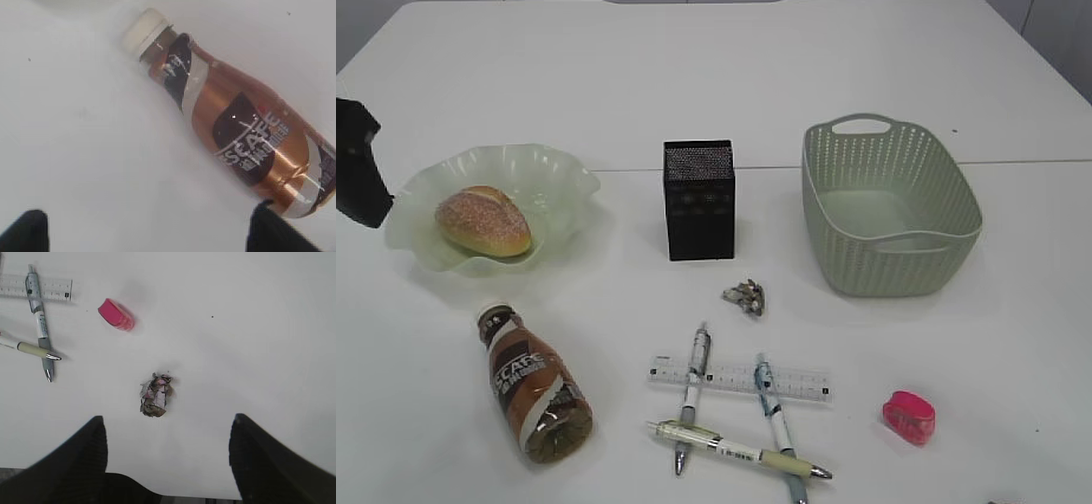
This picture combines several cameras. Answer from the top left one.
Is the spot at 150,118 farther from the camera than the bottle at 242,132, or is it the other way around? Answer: the spot at 150,118
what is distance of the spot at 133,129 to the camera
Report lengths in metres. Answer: Approximately 0.327 metres.
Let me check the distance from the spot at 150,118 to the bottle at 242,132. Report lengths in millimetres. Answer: Somewhere around 74 millimetres.
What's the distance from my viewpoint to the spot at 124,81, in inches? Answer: About 12.8 inches.
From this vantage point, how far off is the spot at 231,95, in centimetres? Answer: 28.2 centimetres or so.
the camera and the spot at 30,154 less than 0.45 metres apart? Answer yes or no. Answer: Yes.
